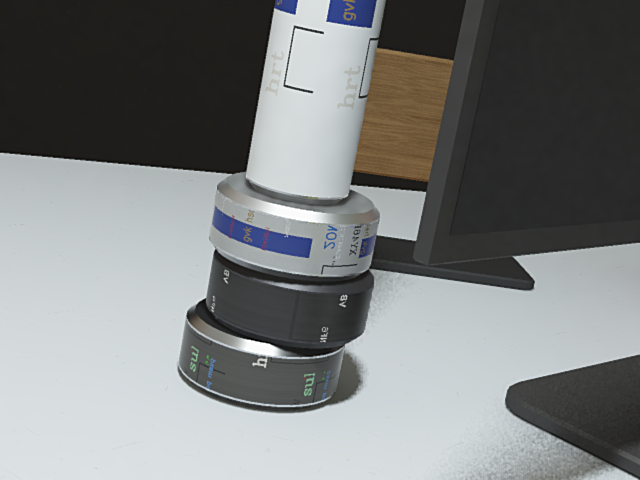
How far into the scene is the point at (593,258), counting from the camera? 107.9 centimeters
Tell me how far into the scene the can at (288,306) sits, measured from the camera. 61.6 centimeters
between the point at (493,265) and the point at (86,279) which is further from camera the point at (493,265)
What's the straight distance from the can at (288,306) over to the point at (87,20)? 318.8 centimeters
